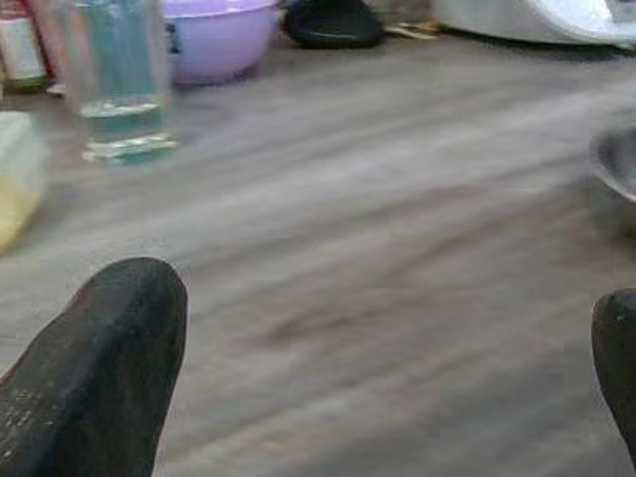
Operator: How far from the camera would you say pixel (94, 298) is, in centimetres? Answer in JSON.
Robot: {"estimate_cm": 8.3}
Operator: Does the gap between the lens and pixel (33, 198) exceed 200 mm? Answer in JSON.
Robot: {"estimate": true}
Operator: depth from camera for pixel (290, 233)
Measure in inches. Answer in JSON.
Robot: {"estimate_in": 11.6}
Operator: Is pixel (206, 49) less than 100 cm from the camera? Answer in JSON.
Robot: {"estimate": true}
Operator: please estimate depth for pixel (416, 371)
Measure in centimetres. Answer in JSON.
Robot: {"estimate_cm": 19.9}
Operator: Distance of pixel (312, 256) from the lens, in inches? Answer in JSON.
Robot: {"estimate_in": 10.7}
